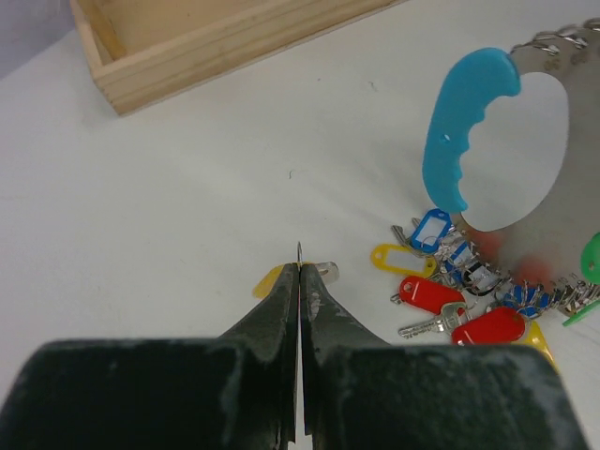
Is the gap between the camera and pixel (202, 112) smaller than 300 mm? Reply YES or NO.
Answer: NO.
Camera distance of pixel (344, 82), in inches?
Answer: It's 15.2 in away.
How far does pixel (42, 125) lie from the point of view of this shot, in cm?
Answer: Estimated at 40.0 cm.
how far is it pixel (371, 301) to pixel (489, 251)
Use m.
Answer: 0.090 m or so.
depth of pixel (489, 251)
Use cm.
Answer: Its depth is about 25.1 cm.
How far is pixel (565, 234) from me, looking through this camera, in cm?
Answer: I'd say 19.1 cm.
